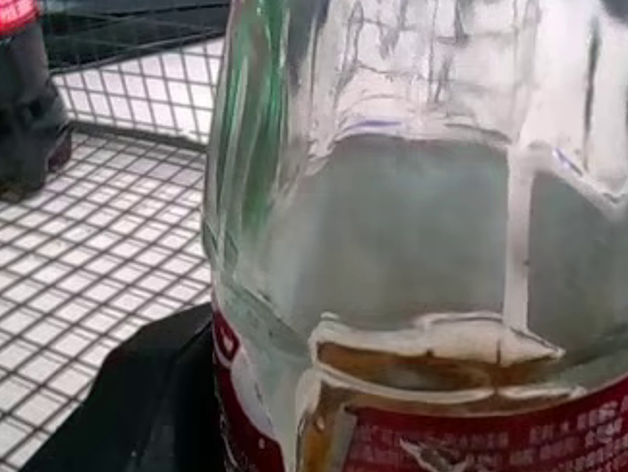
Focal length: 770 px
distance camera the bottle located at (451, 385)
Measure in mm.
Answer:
roughly 62mm
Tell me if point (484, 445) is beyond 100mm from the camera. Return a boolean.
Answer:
false
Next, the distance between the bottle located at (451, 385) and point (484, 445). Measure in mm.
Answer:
roughly 6mm
